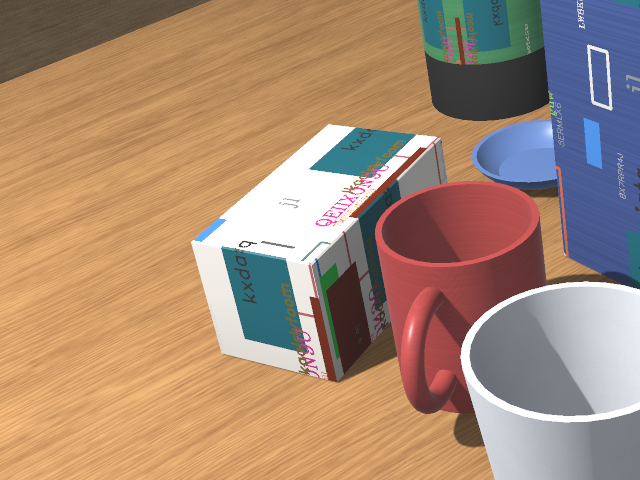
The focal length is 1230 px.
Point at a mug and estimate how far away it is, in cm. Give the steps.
Position in the image: (453, 287)
Endpoints: (389, 311), (546, 282)
Size in pixels = sqrt((546 - 389)^2 + (311 - 282)^2) = 160 px
Physical size: about 7.1 cm
Depth = focal length * physical size / size in pixels = 1230 * 7.1 / 160 = 54.6 cm
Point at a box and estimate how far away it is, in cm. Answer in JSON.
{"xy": [312, 250], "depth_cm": 56.6}
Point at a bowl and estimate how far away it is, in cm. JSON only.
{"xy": [519, 155], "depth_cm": 74.3}
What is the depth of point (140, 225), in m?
0.76
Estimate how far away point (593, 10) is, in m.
0.55
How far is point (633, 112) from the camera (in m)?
0.56
